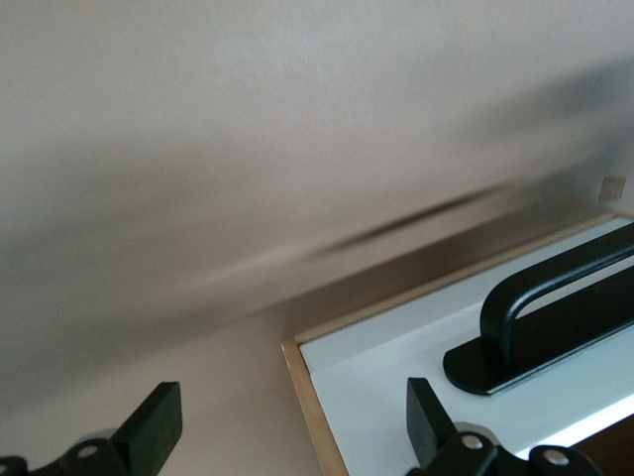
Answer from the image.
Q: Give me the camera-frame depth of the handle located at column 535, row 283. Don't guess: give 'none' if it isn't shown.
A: 21.1 centimeters.
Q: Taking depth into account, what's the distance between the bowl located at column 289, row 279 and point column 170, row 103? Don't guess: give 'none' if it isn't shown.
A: none
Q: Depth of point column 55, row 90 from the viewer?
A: 21.5 centimeters.
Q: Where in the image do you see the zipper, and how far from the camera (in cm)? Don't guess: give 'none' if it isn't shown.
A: none
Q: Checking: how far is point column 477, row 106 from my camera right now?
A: 29.5 centimeters.
